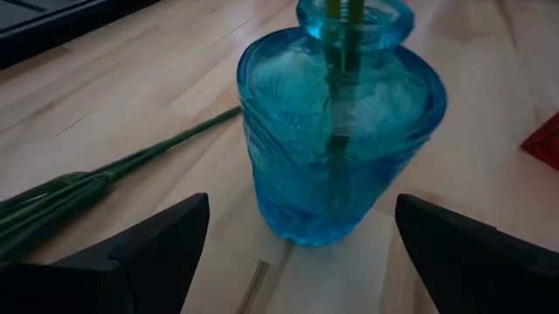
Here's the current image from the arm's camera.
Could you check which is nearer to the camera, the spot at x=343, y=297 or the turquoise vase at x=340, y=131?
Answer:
The turquoise vase at x=340, y=131.
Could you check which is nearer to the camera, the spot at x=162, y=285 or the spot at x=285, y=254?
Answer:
The spot at x=162, y=285.
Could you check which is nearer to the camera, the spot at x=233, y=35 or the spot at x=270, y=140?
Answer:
The spot at x=270, y=140.
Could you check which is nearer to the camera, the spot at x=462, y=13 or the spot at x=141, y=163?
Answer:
The spot at x=141, y=163.
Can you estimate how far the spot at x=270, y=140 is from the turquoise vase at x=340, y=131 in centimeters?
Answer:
2.1 centimeters.
